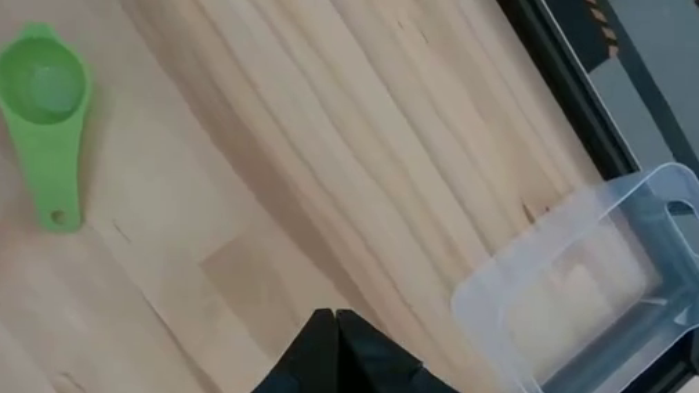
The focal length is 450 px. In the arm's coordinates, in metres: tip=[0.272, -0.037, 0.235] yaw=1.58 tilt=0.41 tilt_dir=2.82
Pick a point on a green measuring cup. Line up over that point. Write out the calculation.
Green measuring cup: pixel (39, 82)
Going straight down, the gripper lands at: (264, 279)
Error right in the image ≈ -0.160 m
Error up in the image ≈ 0.137 m
Image right, in the arm's axes = (cos(yaw), sin(yaw)) = (cos(1.58), sin(1.58)) = (-0.009, 1.000)
Image up, in the arm's axes = (-sin(yaw), cos(yaw)) = (-1.000, -0.009)
Move = error right × image right + error up × image up = -0.160 × (-0.009, 1.000) + 0.137 × (-1.000, -0.009) = (-0.136, -0.161) m
Goal = tip + move = (0.272, -0.037) + (-0.136, -0.161) = (0.136, -0.198) m
Distance to move = √((-0.136)² + (-0.161)²) = 0.211 m
Lined up already (within 0.02 m)? 0.211 ≥ 0.02, so no
